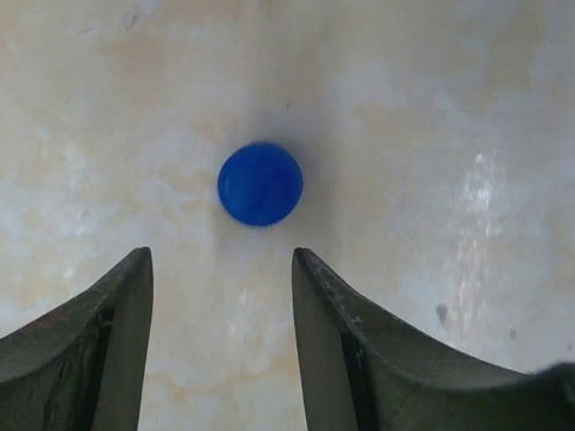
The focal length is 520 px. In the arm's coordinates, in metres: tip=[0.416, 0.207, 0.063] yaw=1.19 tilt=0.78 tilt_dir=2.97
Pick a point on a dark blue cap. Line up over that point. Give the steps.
Dark blue cap: at (259, 174)
Going straight down, the gripper lands at: (247, 231)
Offset right in the image ≈ 0.004 m
Offset up in the image ≈ 0.021 m
Image right, in the arm's axes = (cos(yaw), sin(yaw)) = (cos(1.19), sin(1.19)) = (0.372, 0.928)
Image up, in the arm's axes = (-sin(yaw), cos(yaw)) = (-0.928, 0.372)
Move = offset right × image right + offset up × image up = 0.004 × (0.372, 0.928) + 0.021 × (-0.928, 0.372) = (-0.018, 0.012) m
Target = tip + move = (0.416, 0.207) + (-0.018, 0.012) = (0.398, 0.219) m
Distance to move = √((-0.018)² + 0.012²) = 0.022 m
Lined up before moving (within 0.02 m)? 0.022 ≥ 0.02, so no
